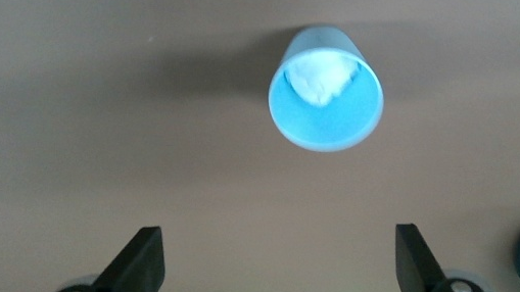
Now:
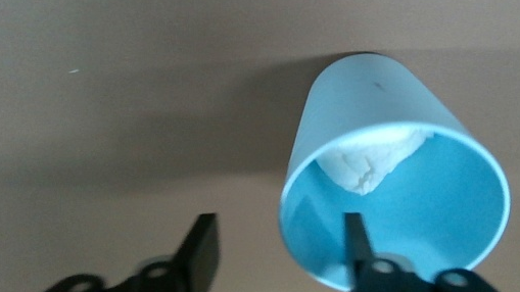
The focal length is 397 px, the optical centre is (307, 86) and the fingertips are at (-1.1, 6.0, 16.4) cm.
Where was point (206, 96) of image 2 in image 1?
[227, 51]
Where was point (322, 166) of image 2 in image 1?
[293, 86]
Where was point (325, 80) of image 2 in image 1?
[297, 37]
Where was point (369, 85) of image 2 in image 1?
[318, 37]
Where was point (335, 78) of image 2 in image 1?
[303, 35]
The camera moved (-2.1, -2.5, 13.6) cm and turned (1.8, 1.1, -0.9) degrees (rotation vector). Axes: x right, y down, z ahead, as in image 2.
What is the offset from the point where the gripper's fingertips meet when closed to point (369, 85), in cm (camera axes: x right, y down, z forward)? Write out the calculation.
In image 1: (318, 37)
Lens distortion: small
Corrected for the turn = (318, 37) rotated by (-1.8, -1.1, 0.9) degrees = (311, 50)
Parallax in x = 311 - 369 = -58 px
Pixels from centre = 311 - 307 = 4 px
Depth = (focal length * move right - pixels from centre * move ahead) / parallax = (397 * (-2.1) - 4 * 13.6) / (-58) = (-833.7 - 54.4) / (-58) = -888.1 / (-58) = 15.3 cm
Right of the camera = (x - centre x) * depth / focal length = (369 - 307) * 15.3 / 397 = 2.4 cm
Down from the camera = (y - centre y) * depth / focal length = (85 - 86) * 15.3 / 397 = 0.0 cm
Offset = (right, down, depth) - fingertips = (2.4, 0.0, 15.3) - (-1.1, 6.0, 16.4) = (3.5, -6.0, -1.1) cm
Between the fingers? no
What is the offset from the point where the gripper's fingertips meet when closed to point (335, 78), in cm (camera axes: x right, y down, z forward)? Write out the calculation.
In image 1: (303, 35)
Lens distortion: small
Corrected for the turn = (303, 35) rotated by (-1.8, -1.1, 0.9) degrees = (296, 47)
Parallax in x = 296 - 335 = -39 px
Pixels from centre = 296 - 307 = -11 px
Depth = (focal length * move right - pixels from centre * move ahead) / parallax = (397 * (-2.1) - (-11) * 13.6) / (-39) = (-833.7 - (-149.6)) / (-39) = -684.1 / (-39) = 17.5 cm
Right of the camera = (x - centre x) * depth / focal length = (335 - 307) * 17.5 / 397 = 1.2 cm
Down from the camera = (y - centre y) * depth / focal length = (78 - 86) * 17.5 / 397 = -0.4 cm
Offset = (right, down, depth) - fingertips = (1.2, -0.4, 17.5) - (-1.1, 6.0, 16.4) = (2.3, -6.4, 1.1) cm
Between the fingers? no
